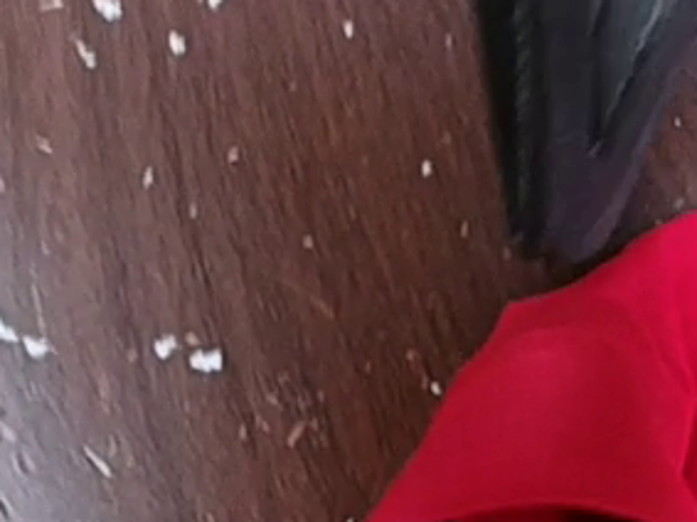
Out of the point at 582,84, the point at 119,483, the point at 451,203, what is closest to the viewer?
the point at 582,84

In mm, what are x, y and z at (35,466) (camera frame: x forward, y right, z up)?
(125, -50, -32)

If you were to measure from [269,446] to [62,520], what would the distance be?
36 mm

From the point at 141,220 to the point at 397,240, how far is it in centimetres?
4.4

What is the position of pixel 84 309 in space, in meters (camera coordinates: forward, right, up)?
(0.132, -0.043, -0.008)

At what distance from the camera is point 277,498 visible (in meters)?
0.13

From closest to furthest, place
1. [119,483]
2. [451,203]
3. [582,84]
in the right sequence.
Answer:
1. [582,84]
2. [119,483]
3. [451,203]

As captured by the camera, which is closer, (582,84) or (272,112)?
(582,84)

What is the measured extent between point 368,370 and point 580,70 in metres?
0.07

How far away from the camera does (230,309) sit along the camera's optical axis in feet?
0.45

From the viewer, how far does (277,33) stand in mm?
149

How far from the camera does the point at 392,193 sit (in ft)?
0.48

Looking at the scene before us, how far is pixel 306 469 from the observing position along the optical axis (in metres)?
0.13

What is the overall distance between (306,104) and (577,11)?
7.3 centimetres

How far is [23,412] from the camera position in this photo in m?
0.13

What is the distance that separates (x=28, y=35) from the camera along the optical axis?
0.462 feet

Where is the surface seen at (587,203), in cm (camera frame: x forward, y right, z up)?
(9.8, 2.9, 0.7)

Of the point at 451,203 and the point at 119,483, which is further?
the point at 451,203

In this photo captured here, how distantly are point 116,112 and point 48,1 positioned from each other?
1.05 inches

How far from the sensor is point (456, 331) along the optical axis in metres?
0.14

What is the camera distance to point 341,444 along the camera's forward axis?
5.30 inches
